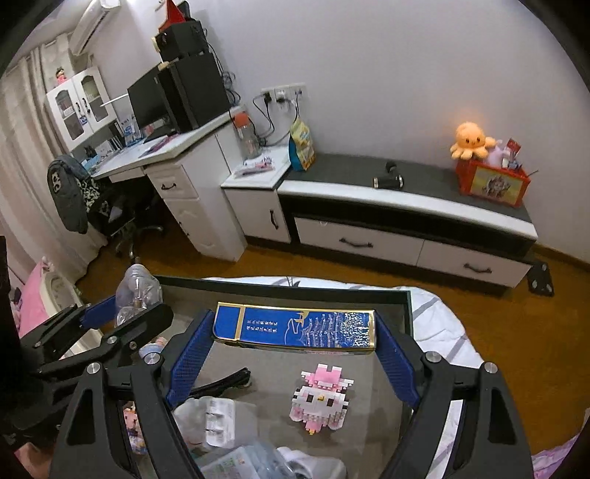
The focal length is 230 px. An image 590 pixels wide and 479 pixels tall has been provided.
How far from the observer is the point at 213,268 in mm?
1297

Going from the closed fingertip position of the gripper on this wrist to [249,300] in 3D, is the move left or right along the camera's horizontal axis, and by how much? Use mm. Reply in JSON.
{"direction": "left", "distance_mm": 40}

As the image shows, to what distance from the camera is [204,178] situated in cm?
94.3

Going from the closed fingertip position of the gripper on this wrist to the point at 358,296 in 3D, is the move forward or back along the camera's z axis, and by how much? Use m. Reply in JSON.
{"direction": "forward", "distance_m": 0.046}

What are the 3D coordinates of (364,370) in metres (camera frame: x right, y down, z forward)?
(0.065, 0.104, 0.173)

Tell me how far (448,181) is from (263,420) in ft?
3.469

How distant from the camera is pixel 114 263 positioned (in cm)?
158.5

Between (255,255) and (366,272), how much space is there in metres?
0.620

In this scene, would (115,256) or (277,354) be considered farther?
(115,256)

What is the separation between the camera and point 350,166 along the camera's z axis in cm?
97.1

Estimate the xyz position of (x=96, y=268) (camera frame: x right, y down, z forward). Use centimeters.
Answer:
(-192.1, 15.5, 163.1)

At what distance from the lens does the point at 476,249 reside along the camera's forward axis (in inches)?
27.10

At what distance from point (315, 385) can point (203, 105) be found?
115.0cm

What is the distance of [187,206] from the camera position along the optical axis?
1.017 meters

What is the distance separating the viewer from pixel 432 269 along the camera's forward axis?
0.897m

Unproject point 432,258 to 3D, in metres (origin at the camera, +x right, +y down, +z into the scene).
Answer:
(0.612, 0.023, 0.846)

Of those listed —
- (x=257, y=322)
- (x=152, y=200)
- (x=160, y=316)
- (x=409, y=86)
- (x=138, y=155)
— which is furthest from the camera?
(x=152, y=200)

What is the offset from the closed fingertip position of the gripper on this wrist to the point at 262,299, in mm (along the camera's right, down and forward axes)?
(-27, 6, 75)

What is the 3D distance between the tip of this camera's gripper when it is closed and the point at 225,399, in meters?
0.086

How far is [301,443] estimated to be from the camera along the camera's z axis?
5.53 inches

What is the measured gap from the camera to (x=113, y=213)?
49.79 inches

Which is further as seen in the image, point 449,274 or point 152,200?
point 152,200

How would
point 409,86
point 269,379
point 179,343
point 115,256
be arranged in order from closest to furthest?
point 179,343, point 269,379, point 409,86, point 115,256

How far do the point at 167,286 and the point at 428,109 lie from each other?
3.591 feet

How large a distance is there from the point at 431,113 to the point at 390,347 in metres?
1.063

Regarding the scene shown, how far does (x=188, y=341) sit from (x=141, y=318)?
0.202 feet
